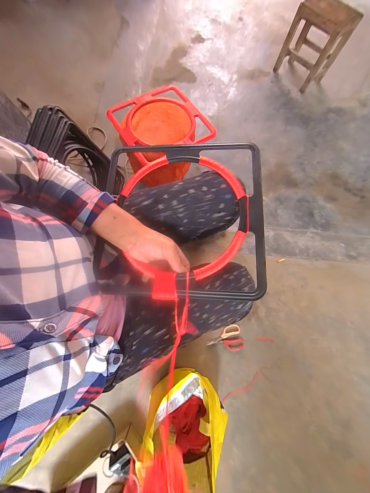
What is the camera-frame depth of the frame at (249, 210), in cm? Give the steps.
Opposite edges: (107, 191), (262, 191)
Actual span parallel to the image plane ≈ 32.2 cm
Span in the image = 262 − 107 = 155 px
Focal length ≈ 170 px
Depth = focal length × actual span ÷ span in the image = 170 × 32.2 ÷ 155 = 35.3 cm
